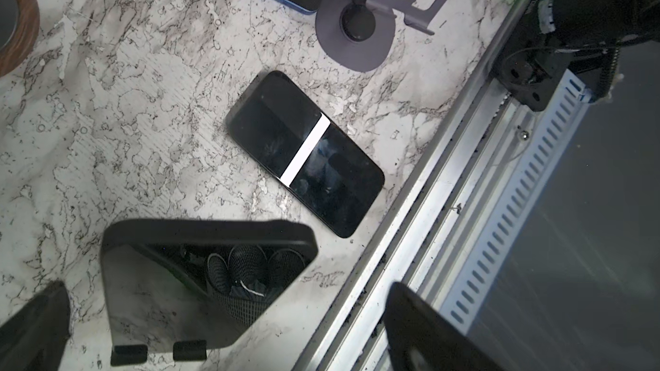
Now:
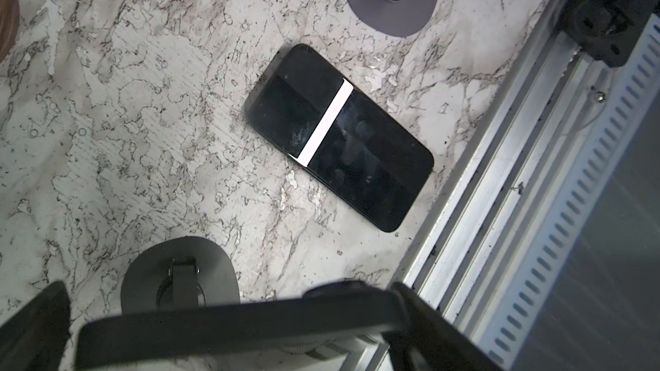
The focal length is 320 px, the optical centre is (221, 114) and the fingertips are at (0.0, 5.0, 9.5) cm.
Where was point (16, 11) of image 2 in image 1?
[37, 23]
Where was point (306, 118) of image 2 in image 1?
[278, 134]
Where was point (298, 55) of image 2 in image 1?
[274, 79]
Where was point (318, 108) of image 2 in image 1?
[289, 126]
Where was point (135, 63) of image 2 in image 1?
[134, 75]
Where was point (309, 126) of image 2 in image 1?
[280, 141]
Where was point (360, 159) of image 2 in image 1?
[322, 172]
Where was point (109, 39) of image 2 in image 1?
[114, 53]
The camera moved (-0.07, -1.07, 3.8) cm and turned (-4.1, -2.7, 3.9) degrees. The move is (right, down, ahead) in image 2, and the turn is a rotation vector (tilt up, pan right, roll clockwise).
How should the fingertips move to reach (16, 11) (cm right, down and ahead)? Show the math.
Match in image 1: (37, 23)
Lens distortion: small
Without the rotation = (37, 23) rotated by (4.1, 2.7, -3.9) degrees = (46, 13)
Shift in x = 46 − 16 = 30 px
Pixels from centre = 46 − 221 = -175 px
Depth = (focal length × move right − pixels from centre × move ahead) / shift = (320 × (-0.07) − (-175) × 3.8) / 30 = (-22.4 − (-665)) / 30 = 642.6 / 30 = 21.4 cm
Right of the camera ≈ -13.8 cm
Down from the camera ≈ -6.5 cm
Offset = (right, down, depth) − fingertips = (-13.8, -6.5, 21.4) − (0.0, 5.0, 9.5) = (-13.8, -11.5, 11.9) cm
Is that point where the fingertips would close? no
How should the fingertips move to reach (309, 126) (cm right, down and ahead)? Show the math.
Match in image 1: (280, 141)
Lens distortion: small
Without the rotation = (280, 141) rotated by (4.1, 2.7, -3.9) degrees = (296, 114)
Shift in x = 296 − 309 = -13 px
Pixels from centre = 296 − 221 = 75 px
Depth = (focal length × move right − pixels from centre × move ahead) / shift = (320 × (-0.07) − 75 × 3.8) / (-13) = (-22.4 − 285) / (-13) = -307.4 / (-13) = 23.6 cm
Right of the camera = (x − centre x) × depth / focal length = (309 − 221) × 23.6 / 320 = 6.5 cm
Down from the camera = (y − centre y) × depth / focal length = (126 − 114) × 23.6 / 320 = 0.9 cm
Offset = (right, down, depth) − fingertips = (6.5, 0.9, 23.6) − (0.0, 5.0, 9.5) = (6.5, -4.1, 14.1) cm
Is that point where the fingertips would close? no
